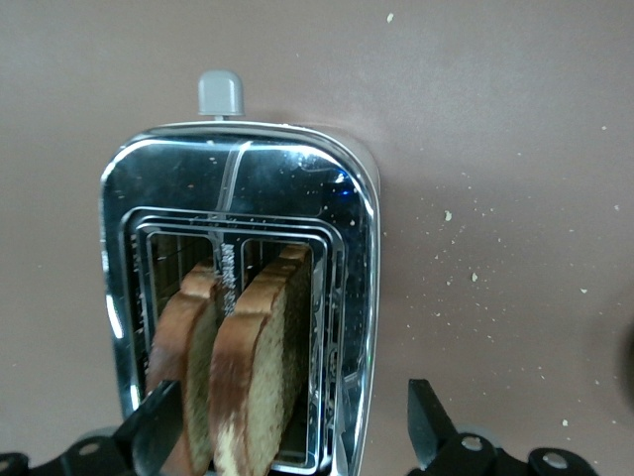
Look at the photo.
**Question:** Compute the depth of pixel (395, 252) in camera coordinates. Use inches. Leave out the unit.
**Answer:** 14.5

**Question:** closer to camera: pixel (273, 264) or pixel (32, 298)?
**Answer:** pixel (273, 264)

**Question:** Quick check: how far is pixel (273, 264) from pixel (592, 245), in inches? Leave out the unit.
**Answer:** 11.7

